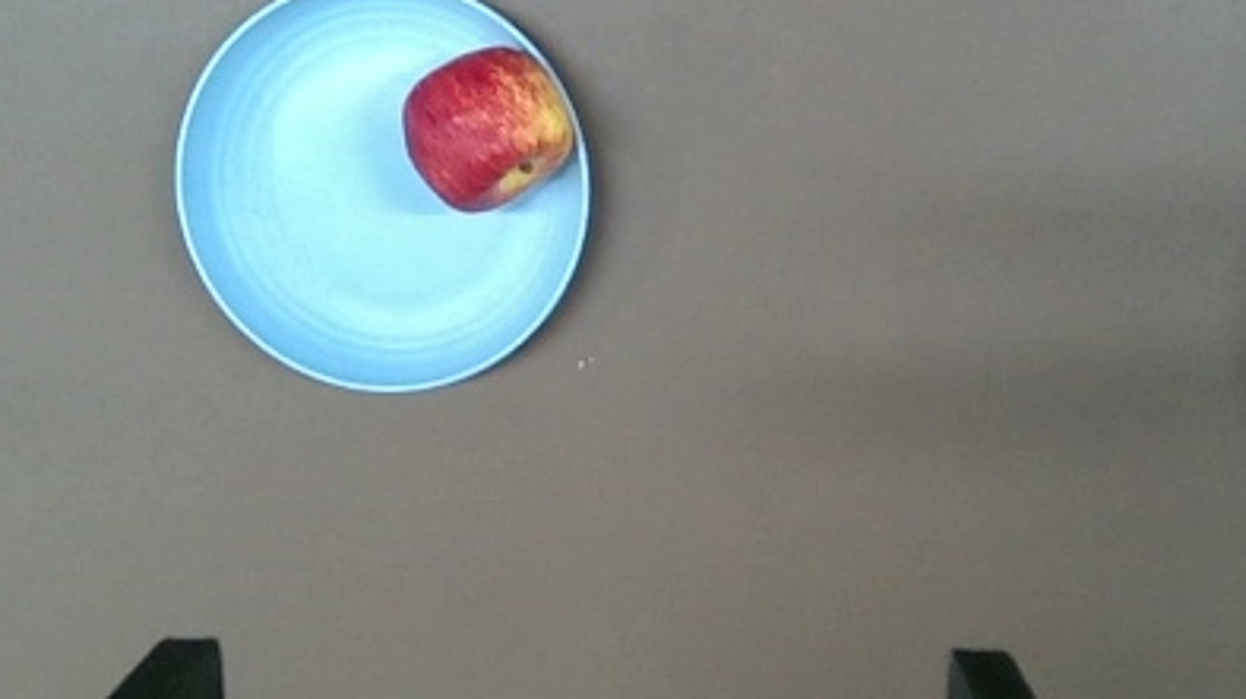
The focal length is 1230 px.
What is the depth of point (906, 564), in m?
0.624
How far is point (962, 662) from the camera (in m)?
0.145
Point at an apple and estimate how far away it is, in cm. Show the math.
Location: (488, 131)
Edges: (416, 163), (560, 91)
Size in the image = √((560 - 416)² + (163 - 91)²) = 161 px
True size ≈ 7.1 cm
Depth = focal length · true size / size in the image = 1230 · 7.1 / 161 = 54.2 cm
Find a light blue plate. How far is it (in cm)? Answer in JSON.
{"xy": [377, 289], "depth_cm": 60.5}
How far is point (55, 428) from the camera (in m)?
0.627
